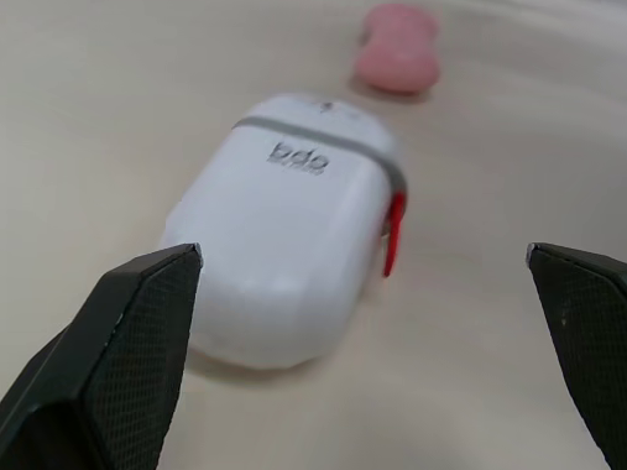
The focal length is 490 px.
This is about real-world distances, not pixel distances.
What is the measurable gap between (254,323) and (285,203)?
4.0cm

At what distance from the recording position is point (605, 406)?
7.5 cm

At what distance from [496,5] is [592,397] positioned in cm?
35.7

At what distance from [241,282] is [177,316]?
41 mm

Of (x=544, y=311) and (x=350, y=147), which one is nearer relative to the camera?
(x=544, y=311)

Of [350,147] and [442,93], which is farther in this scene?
[442,93]

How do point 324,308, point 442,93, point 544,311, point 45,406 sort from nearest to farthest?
point 45,406
point 544,311
point 324,308
point 442,93

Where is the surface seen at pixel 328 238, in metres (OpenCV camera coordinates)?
(0.004, 0.001, 0.144)

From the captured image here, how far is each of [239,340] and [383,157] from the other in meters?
0.081

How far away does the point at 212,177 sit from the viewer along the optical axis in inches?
6.15

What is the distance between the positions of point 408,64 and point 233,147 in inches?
4.99

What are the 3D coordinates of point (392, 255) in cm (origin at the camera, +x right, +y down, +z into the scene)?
(2.6, 0.7, 16.0)

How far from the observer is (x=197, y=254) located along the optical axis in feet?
0.332

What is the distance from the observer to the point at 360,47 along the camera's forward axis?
287 mm

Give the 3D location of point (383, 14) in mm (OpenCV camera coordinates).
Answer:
(41, -128, 279)

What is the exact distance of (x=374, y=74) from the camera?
25.4 cm

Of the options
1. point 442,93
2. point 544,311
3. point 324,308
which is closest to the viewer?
point 544,311

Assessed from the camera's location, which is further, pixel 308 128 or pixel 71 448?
pixel 308 128

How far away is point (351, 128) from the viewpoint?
0.177 metres

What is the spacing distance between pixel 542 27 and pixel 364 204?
275mm

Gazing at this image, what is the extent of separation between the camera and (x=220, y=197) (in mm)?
149

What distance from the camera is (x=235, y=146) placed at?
16.6 cm

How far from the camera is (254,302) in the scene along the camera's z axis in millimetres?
127
